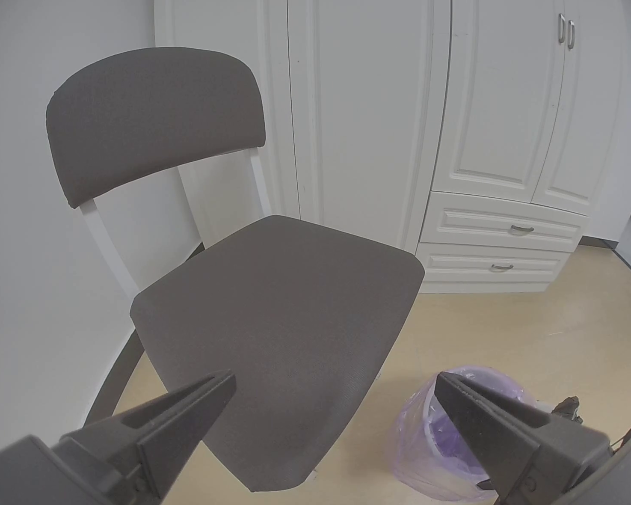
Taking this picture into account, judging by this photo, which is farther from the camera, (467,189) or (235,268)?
(467,189)

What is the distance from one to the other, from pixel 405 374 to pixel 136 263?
3.314ft

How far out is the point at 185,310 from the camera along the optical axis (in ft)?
0.918

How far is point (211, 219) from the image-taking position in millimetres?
741

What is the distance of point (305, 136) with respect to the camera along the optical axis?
1.862ft

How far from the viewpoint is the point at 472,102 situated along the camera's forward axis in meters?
0.442

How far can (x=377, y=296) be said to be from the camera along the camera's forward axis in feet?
0.928

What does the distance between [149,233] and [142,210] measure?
0.096m

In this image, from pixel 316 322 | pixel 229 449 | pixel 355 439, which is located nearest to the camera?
pixel 229 449

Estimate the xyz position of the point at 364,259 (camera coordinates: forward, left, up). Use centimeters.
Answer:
(35.4, -7.9, -1.0)

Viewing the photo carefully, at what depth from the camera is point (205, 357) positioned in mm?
221

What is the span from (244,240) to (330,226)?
35.4 centimetres

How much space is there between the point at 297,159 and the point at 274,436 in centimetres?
62.0

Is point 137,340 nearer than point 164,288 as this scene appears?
No

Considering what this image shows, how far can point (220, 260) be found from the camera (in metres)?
0.372

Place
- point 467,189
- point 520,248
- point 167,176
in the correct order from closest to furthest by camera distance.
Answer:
point 467,189 < point 520,248 < point 167,176

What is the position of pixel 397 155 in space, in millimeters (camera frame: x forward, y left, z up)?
(564, -223, 273)

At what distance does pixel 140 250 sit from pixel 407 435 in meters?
0.992

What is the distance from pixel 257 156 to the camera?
47.9cm

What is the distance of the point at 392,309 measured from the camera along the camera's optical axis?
0.266 m

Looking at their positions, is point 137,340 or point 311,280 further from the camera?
point 137,340

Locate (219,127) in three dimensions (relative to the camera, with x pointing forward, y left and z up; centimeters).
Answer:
(36.3, 17.7, 22.9)

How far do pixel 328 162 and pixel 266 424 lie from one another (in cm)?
60.5
